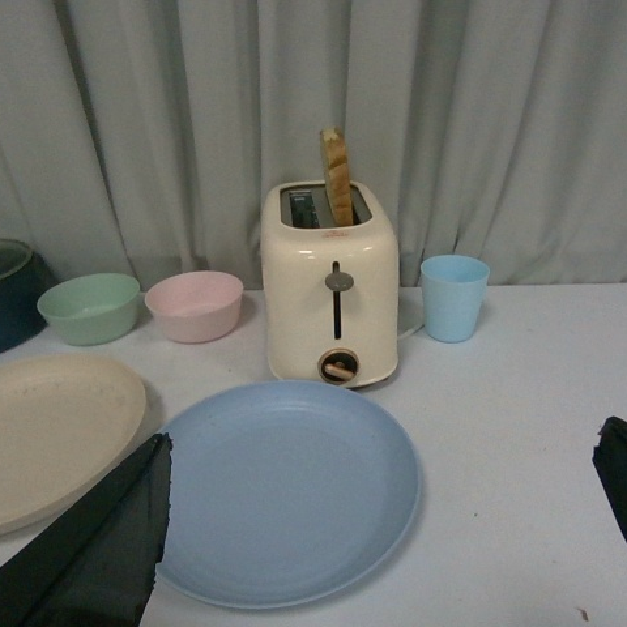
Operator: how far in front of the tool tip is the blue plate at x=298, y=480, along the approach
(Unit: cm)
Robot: 22.7 centimeters
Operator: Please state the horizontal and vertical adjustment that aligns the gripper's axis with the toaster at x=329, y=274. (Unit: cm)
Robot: 0.1 centimeters left, 12.4 centimeters down
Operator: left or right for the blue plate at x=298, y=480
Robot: left
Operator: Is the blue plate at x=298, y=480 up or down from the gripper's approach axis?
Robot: down
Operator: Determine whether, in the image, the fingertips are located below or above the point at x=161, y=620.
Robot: above
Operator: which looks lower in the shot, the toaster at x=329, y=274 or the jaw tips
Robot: the jaw tips
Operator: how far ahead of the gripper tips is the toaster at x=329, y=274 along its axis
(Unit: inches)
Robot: 13.2 inches
